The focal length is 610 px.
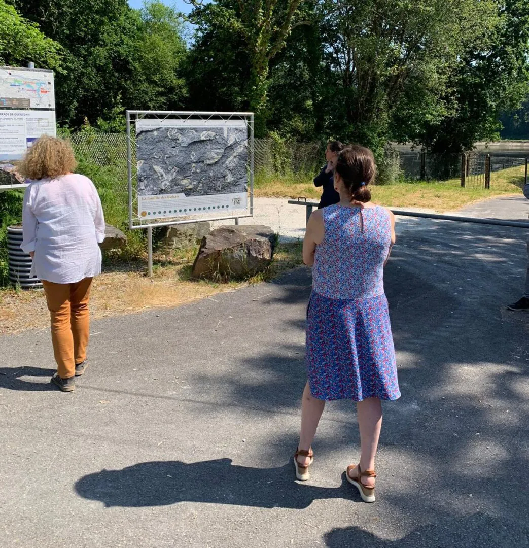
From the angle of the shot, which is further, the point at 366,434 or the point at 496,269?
the point at 496,269

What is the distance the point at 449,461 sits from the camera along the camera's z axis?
3.54 meters

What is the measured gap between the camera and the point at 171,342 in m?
5.54

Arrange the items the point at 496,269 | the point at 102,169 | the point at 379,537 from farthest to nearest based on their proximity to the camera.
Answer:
the point at 102,169 > the point at 496,269 > the point at 379,537

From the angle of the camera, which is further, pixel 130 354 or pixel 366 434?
pixel 130 354

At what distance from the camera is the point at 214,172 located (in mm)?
8484

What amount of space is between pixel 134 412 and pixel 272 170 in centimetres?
1978

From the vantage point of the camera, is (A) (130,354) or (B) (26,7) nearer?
(A) (130,354)

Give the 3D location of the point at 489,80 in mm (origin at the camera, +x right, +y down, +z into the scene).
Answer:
(11202, -9600, 30547)

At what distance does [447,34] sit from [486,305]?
20.2 m

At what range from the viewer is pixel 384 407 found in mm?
4258

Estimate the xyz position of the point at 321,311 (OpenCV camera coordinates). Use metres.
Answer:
(0.28, 0.19, 3.06)

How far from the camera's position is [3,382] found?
4613 mm

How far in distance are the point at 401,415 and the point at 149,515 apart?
1884mm

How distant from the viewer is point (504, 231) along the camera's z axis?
12.1 m

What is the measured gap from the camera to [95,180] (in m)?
10.2

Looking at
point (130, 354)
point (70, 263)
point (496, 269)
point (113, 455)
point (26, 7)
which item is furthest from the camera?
point (26, 7)

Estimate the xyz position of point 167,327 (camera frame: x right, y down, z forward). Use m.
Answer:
(-0.95, 0.52, 5.97)

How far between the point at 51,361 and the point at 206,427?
1.81 m

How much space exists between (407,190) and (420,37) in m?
7.08

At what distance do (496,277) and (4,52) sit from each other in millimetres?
15389

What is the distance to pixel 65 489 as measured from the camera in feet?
10.5

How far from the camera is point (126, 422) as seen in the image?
397cm
